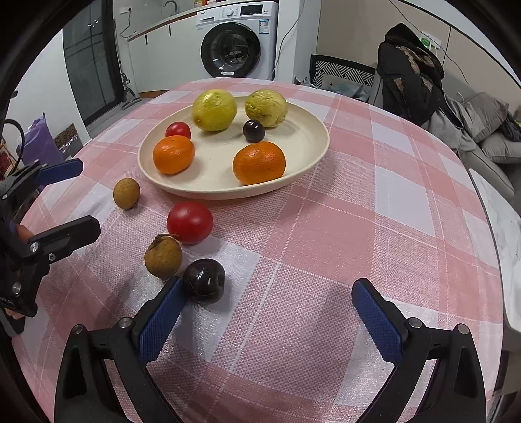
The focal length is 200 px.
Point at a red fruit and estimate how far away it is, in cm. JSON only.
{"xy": [190, 221], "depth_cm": 11.6}
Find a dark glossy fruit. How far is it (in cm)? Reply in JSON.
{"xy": [203, 276], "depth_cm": 9.9}
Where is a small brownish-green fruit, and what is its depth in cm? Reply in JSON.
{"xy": [163, 256], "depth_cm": 10.4}
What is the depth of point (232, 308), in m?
0.11
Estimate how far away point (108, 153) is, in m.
0.21
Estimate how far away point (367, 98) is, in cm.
124.1
